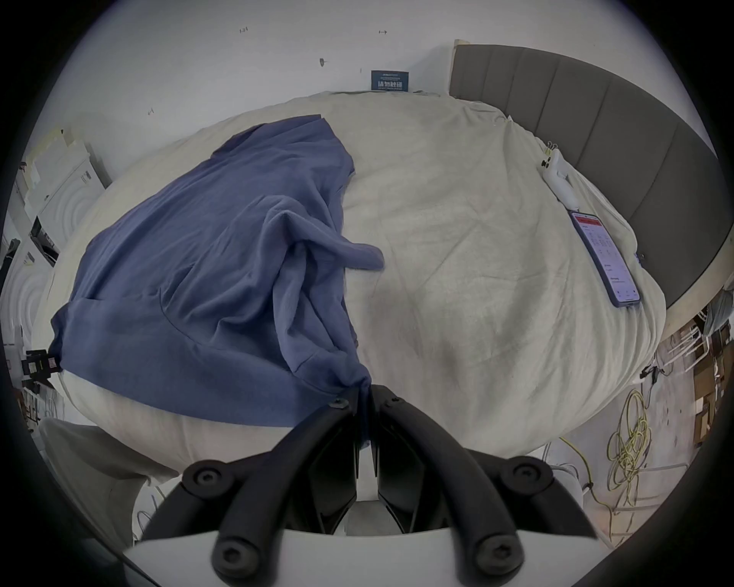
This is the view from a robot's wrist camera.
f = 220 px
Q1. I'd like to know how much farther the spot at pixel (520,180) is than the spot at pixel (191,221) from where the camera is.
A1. About 3.8 cm further away.

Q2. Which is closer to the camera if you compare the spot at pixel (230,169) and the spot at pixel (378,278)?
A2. The closer one is the spot at pixel (378,278).

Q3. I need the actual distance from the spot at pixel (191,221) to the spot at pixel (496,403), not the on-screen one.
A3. 37.1 cm or so.

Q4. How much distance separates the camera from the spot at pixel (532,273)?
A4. 16.8 cm, roughly.

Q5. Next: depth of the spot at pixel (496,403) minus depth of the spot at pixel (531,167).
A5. Estimated -15.5 cm.

